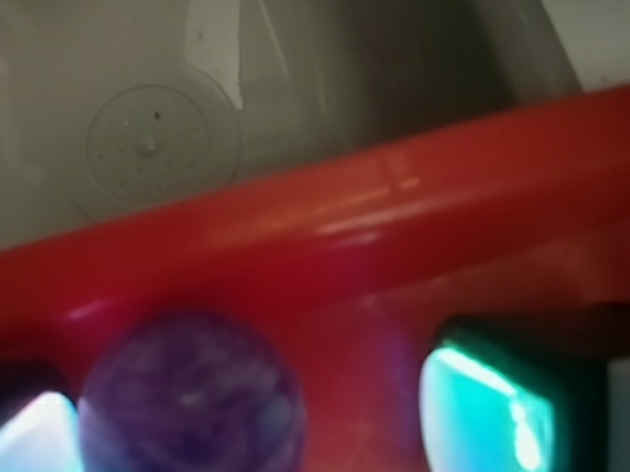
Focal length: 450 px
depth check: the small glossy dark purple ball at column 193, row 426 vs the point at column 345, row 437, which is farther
The point at column 345, row 437.
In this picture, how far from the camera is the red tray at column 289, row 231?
5.4 cm.
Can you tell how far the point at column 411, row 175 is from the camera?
5.6 cm.
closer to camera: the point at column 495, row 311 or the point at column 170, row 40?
The point at column 495, row 311.
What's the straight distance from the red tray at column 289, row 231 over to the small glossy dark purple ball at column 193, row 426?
2.4 cm.
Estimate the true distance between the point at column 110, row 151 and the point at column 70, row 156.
1.3 cm.
